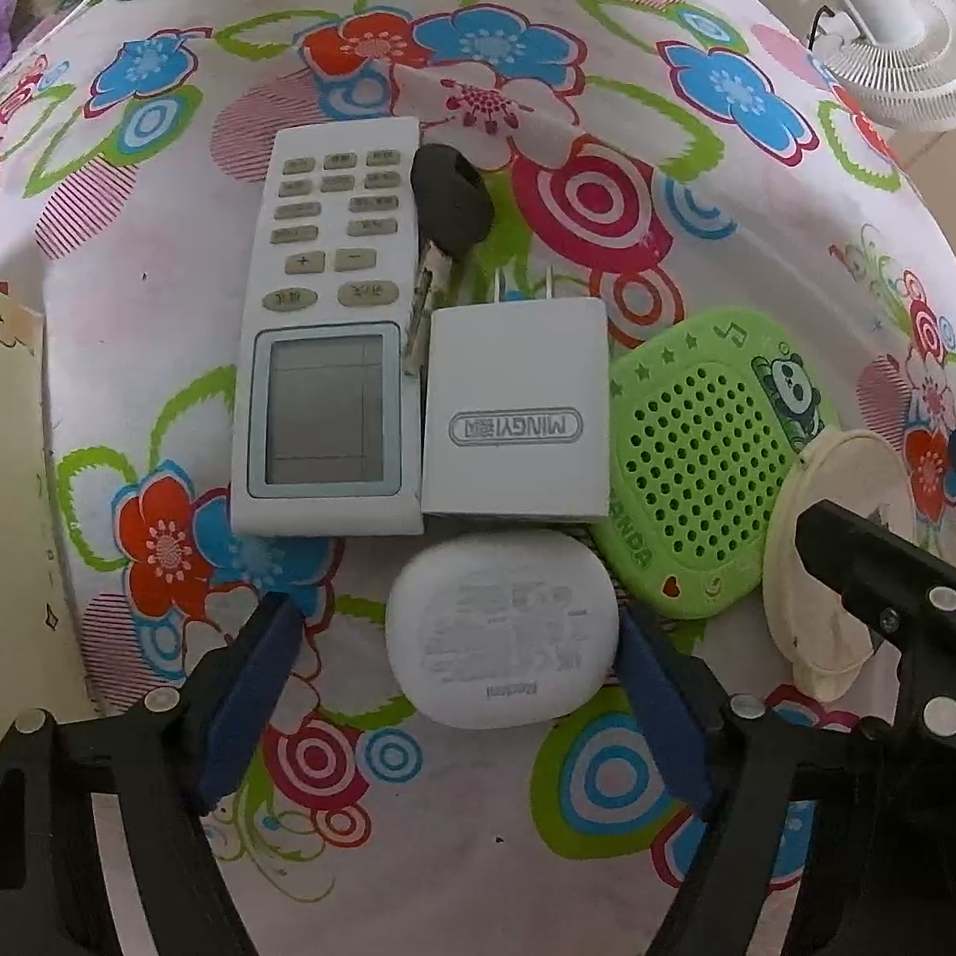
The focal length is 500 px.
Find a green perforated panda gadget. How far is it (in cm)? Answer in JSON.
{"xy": [717, 402], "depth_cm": 12.3}
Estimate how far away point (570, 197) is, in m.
0.137
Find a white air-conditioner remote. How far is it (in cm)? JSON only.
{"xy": [325, 402], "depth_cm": 10.9}
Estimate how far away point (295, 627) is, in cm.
10.9
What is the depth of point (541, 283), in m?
0.133
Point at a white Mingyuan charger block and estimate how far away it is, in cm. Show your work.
Pixel: (515, 439)
Edge pixels: (426, 408), (608, 409)
Size in pixels = sqrt((608 - 426)^2 + (409 - 408)^2) = 182 px
Actual size ≈ 3.7 cm
Depth = focal length * actual size / size in pixels = 500 * 3.7 / 182 = 10.2 cm
